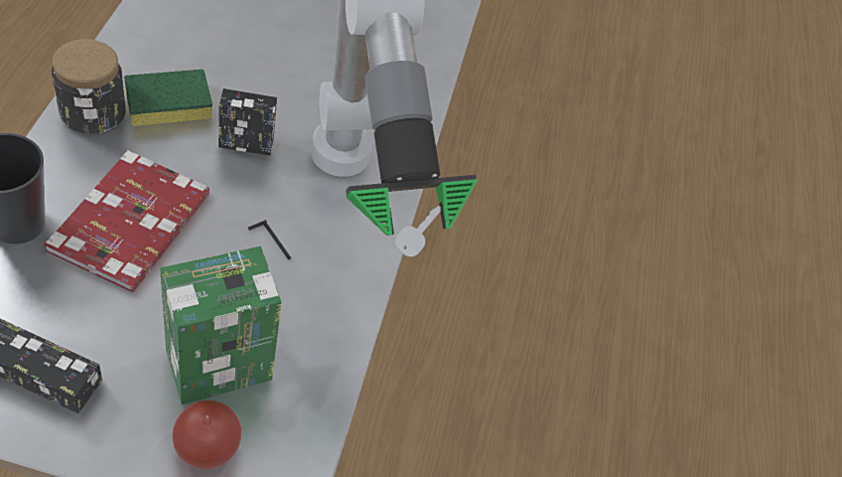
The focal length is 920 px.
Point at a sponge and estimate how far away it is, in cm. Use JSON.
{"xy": [168, 96], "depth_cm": 121.2}
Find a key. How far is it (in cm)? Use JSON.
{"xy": [414, 236], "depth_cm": 87.3}
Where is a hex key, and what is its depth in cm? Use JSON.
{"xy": [272, 235], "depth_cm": 114.2}
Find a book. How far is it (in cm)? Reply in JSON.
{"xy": [127, 221], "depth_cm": 110.4}
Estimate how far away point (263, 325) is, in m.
0.923
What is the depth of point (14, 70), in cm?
231.8
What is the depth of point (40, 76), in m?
2.322
